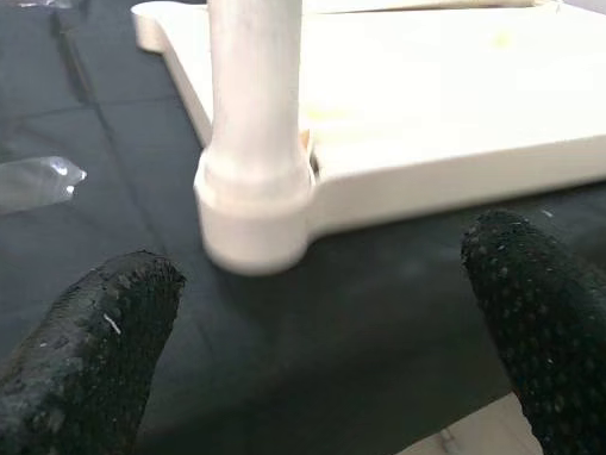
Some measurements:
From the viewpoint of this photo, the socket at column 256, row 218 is 8.1 inches away.
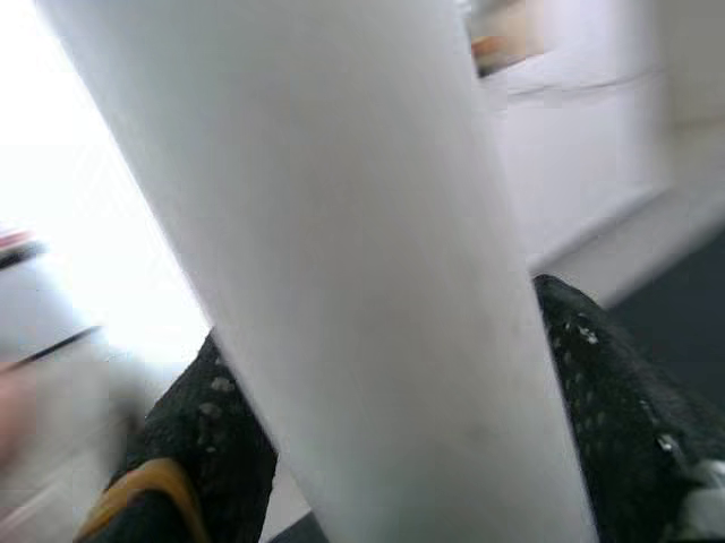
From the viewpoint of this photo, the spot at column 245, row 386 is 2.5 inches away.
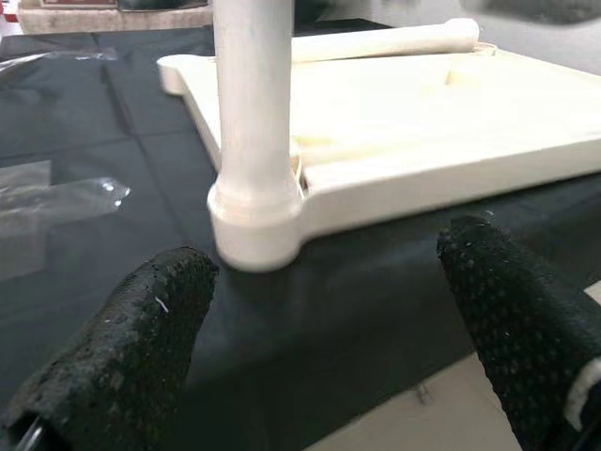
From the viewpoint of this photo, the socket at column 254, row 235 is 8.2 inches away.
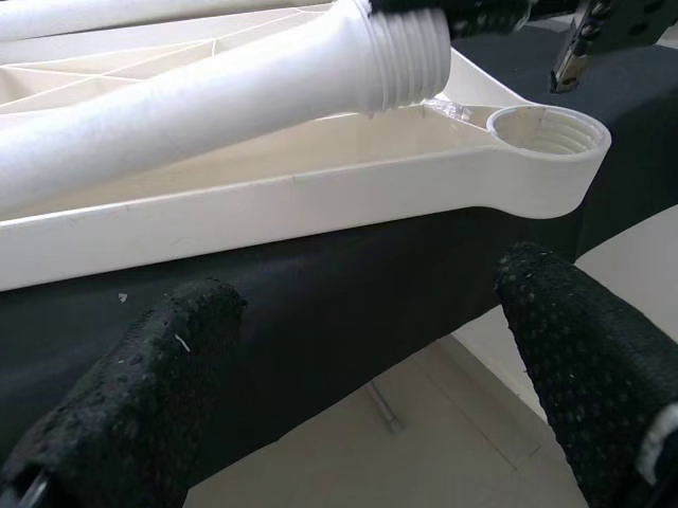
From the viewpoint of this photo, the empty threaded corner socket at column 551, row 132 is 9.3 inches away.
